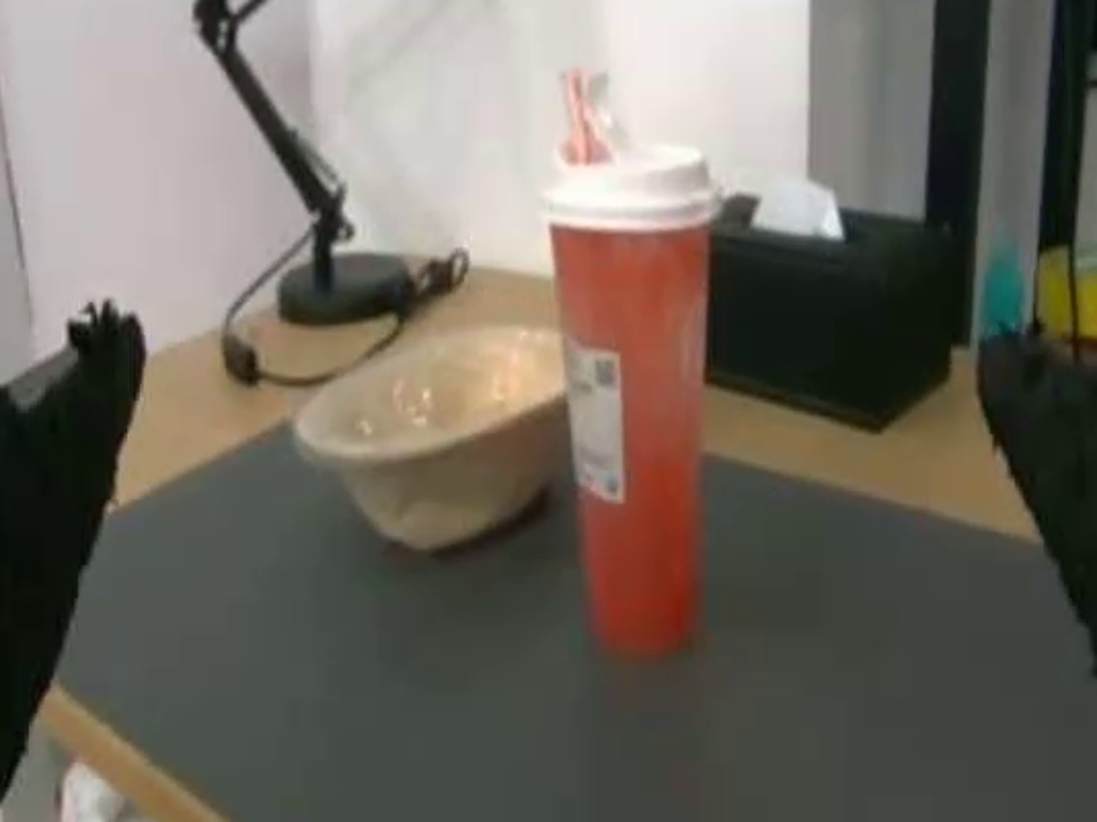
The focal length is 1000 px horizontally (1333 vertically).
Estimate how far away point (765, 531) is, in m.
0.616
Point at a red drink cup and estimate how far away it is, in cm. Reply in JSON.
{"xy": [631, 393], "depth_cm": 47.9}
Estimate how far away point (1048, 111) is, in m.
1.361
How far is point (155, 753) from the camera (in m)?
0.484
